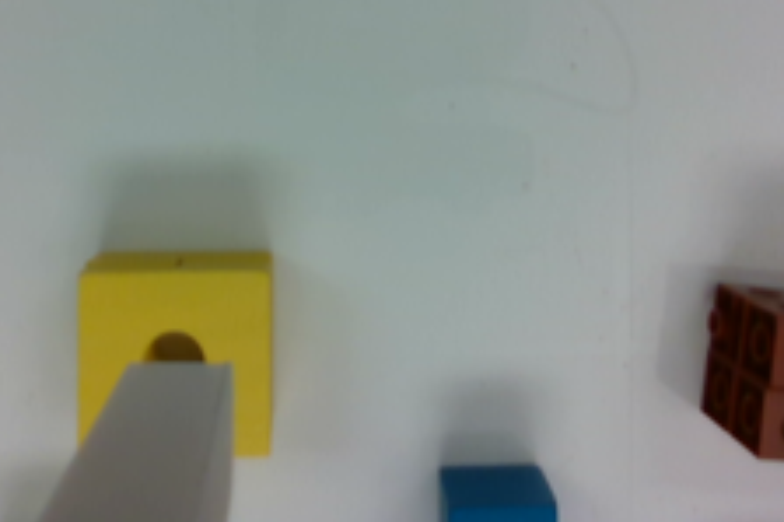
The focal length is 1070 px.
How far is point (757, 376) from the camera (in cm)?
27.8
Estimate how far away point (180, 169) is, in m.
0.31
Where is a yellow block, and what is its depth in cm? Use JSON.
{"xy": [148, 306], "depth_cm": 27.8}
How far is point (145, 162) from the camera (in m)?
0.31
